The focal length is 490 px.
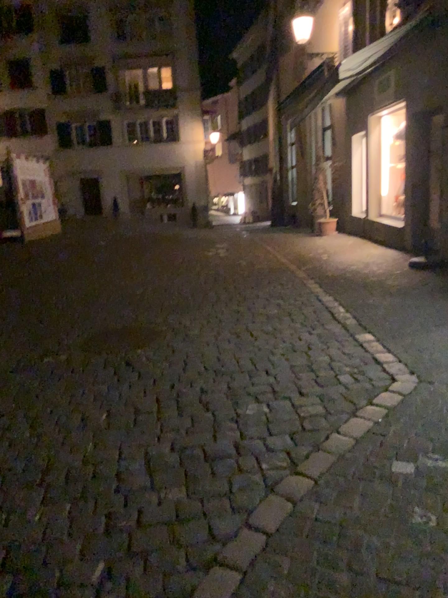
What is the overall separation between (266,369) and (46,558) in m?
2.02

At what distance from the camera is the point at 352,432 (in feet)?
8.80

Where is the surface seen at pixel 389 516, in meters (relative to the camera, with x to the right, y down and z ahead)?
(0.68, 0.91, 2.00)

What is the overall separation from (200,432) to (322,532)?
3.34 feet

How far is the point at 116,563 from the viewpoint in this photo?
191cm

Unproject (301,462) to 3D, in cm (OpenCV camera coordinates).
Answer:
(39, 84, 244)

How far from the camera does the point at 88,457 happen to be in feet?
8.65

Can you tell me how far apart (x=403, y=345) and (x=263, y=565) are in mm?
2441

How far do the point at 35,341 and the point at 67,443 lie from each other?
2.06 metres

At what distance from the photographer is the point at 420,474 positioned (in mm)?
2252

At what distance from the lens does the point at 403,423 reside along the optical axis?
2.72 meters

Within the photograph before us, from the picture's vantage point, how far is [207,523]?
2.08 meters

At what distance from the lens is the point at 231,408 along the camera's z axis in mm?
3066

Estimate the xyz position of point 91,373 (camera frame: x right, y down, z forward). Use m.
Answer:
(-1.00, 0.62, 3.75)

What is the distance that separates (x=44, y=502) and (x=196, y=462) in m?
0.74

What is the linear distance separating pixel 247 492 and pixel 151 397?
1225 mm

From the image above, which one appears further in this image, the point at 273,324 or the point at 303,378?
the point at 273,324

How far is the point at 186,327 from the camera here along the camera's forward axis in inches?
186

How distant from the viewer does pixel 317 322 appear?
4.62m
